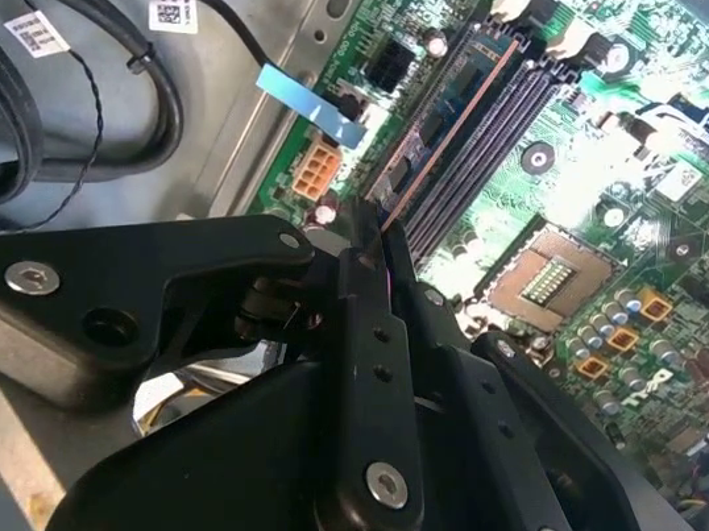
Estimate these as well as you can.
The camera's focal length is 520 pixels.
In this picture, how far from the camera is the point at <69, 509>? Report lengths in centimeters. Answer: about 5.3 cm
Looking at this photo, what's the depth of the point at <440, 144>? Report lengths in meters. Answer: about 0.166 m
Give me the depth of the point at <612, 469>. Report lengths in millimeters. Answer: about 90 mm
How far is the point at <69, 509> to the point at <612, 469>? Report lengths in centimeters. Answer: about 8.3 cm
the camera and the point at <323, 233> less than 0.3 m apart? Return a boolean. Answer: true
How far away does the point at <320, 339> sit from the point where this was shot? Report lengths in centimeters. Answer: about 10.3 cm
